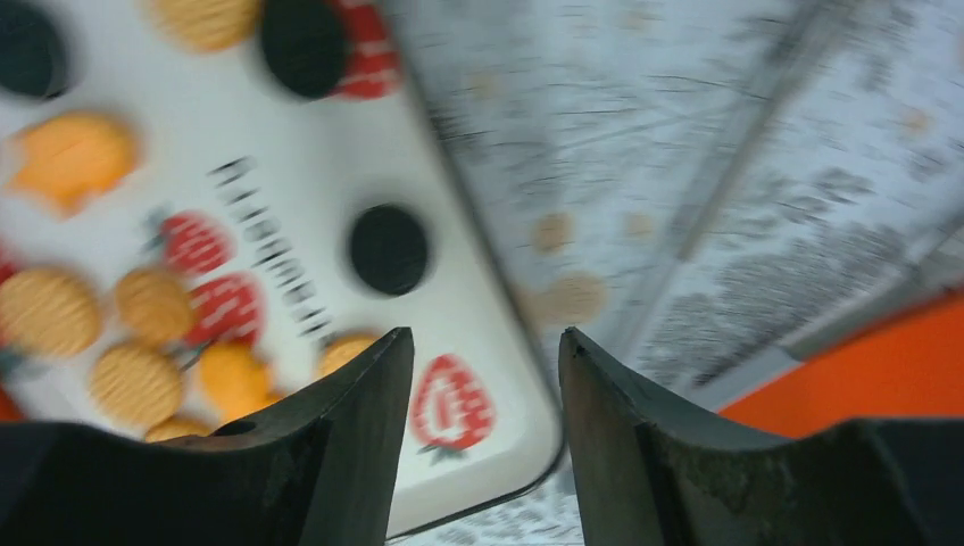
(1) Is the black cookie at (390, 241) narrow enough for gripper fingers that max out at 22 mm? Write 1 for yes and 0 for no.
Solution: 0
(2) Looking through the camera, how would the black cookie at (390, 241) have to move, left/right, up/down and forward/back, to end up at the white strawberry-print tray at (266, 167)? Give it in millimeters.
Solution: left: 60; up: 36; back: 0
